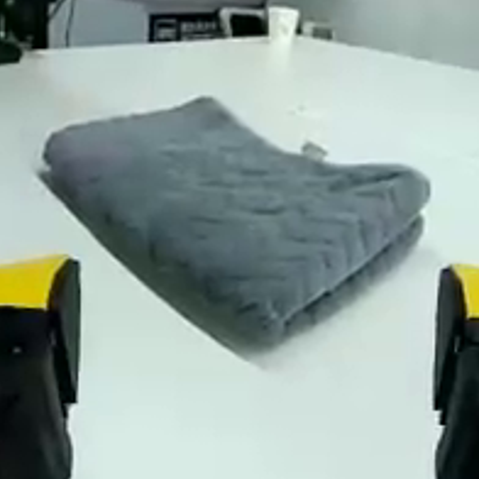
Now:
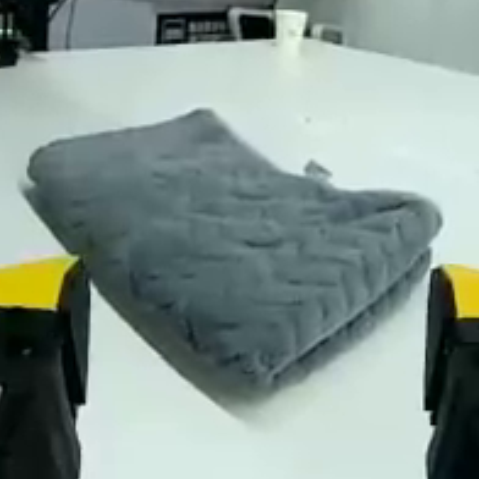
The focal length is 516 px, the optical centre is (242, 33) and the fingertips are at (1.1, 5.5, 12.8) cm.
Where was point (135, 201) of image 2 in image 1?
[147, 177]
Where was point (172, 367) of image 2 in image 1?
[186, 319]
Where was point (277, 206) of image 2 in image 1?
[279, 179]
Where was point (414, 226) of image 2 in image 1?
[405, 193]
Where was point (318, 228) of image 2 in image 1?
[318, 196]
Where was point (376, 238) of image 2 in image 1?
[371, 204]
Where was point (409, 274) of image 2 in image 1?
[403, 237]
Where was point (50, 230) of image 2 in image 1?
[66, 207]
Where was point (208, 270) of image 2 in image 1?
[220, 231]
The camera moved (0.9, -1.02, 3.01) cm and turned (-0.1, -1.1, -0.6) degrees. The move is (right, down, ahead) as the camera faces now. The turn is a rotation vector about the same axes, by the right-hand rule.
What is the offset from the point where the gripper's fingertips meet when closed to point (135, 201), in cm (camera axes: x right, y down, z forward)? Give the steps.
In image 1: (147, 177)
Lens distortion: too large to triangulate
Estimated depth ≈ 31.0 cm
Right of the camera ≈ -6.8 cm
Down from the camera ≈ 10.7 cm
Offset = (right, down, depth) - fingertips = (-6.8, 10.7, 31.0) - (1.1, 5.5, 12.8) = (-7.9, 5.2, 18.2) cm
Between the fingers? no
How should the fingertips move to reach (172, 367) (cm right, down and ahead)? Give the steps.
In image 1: (186, 319)
Lens distortion: too large to triangulate
Estimated depth ≈ 20.5 cm
Right of the camera ≈ -3.3 cm
Down from the camera ≈ 15.8 cm
Offset = (right, down, depth) - fingertips = (-3.3, 15.8, 20.5) - (1.1, 5.5, 12.8) = (-4.4, 10.3, 7.7) cm
Between the fingers? no
